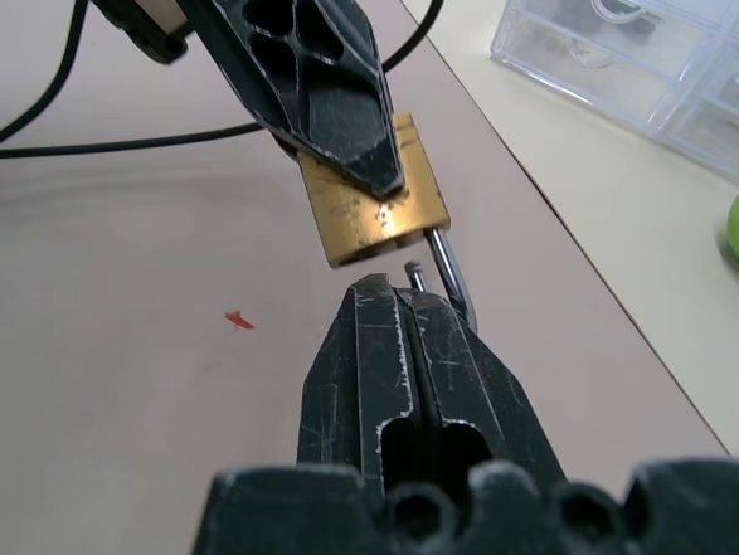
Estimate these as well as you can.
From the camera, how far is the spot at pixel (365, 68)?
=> The spot at pixel (365, 68) sits about 9.1 cm away.
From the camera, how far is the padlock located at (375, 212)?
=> The padlock located at (375, 212) sits about 9.7 cm away.
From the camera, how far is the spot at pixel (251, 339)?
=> The spot at pixel (251, 339) sits about 23.0 cm away.
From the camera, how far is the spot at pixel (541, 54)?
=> The spot at pixel (541, 54) sits about 40.7 cm away.
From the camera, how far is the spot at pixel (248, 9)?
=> The spot at pixel (248, 9) sits about 9.0 cm away.
